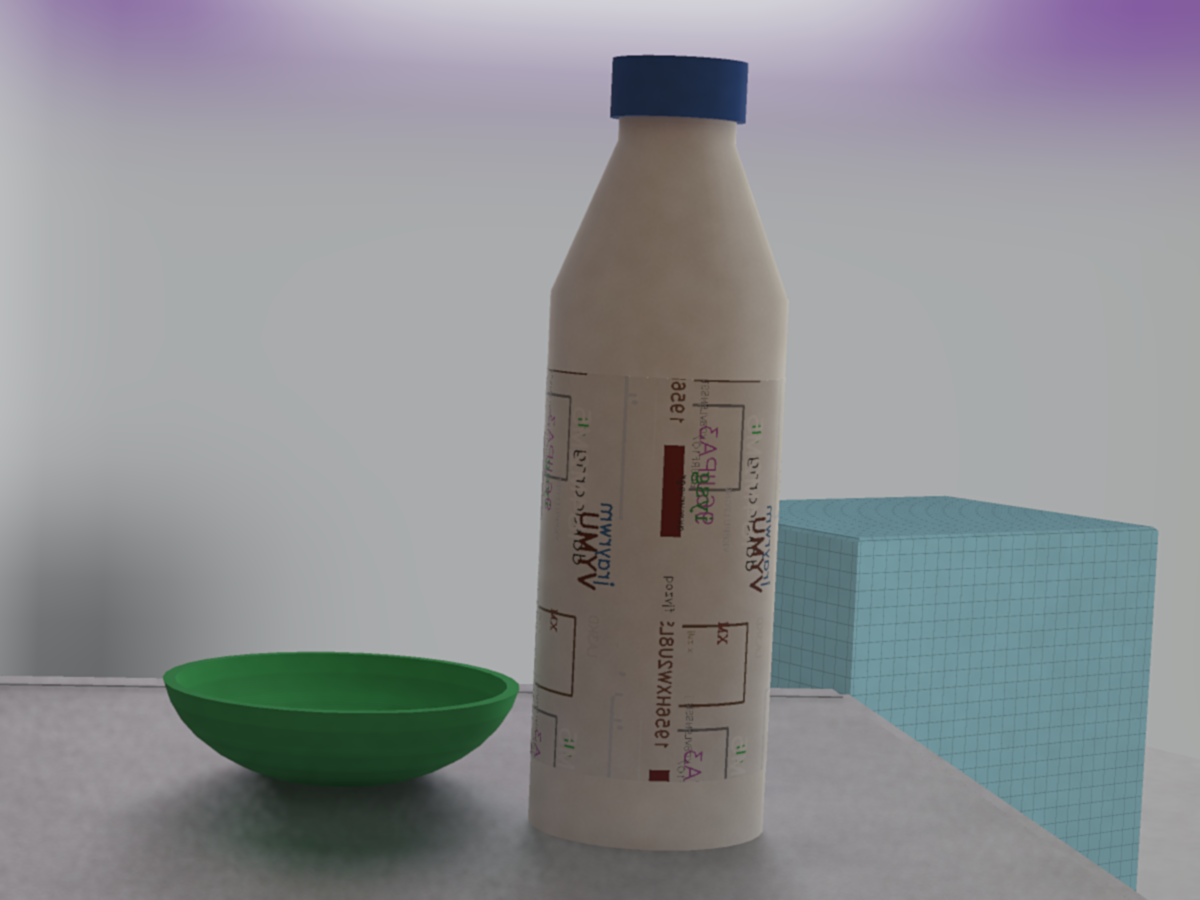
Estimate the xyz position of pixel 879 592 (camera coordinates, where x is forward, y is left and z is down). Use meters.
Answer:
(2.371, -0.262, 0.134)

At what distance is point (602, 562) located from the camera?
54.0cm

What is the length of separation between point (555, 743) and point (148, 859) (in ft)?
0.301

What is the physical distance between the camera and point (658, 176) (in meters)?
0.542

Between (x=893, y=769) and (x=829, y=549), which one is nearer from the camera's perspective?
(x=893, y=769)

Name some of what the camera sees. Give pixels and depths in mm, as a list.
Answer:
- bowl (340,733): 568 mm

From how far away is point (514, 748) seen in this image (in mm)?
647

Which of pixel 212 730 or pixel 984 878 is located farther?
pixel 212 730

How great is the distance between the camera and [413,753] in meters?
0.578

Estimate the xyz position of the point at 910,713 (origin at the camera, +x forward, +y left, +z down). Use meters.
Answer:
(2.407, -0.296, 0.251)

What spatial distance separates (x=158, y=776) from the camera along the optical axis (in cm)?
59.4

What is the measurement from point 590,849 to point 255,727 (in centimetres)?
8.5

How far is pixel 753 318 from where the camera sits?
0.540 m

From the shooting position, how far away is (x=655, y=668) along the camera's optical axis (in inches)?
21.22

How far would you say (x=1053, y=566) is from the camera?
250.2 cm

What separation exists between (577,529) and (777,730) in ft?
0.540

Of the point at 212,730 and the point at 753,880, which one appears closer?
the point at 753,880
